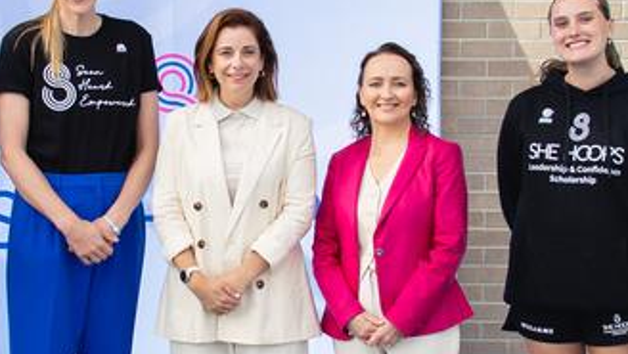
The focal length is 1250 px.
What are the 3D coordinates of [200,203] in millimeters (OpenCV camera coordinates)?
(-322, 76, 3521)

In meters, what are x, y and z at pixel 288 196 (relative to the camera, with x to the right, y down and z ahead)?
(-0.07, 0.05, 3.55)

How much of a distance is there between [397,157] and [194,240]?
62 centimetres

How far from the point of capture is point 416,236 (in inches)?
135

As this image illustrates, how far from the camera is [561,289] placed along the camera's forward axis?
3486mm

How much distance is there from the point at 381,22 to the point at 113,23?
6.87 ft

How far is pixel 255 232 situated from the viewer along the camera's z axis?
11.5ft

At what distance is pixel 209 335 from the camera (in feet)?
11.5

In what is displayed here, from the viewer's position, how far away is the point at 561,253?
3.50m

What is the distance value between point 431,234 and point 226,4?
2485 millimetres

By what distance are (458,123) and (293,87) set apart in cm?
87

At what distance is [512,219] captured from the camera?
373cm

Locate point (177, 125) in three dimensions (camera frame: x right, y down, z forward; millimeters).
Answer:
(-397, -150, 3611)

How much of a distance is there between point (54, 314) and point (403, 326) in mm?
1022

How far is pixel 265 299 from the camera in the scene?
3.49 m

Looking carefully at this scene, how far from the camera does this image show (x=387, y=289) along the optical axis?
3400 millimetres

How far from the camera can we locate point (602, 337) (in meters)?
3.51

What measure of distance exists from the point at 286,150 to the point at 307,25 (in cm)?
217
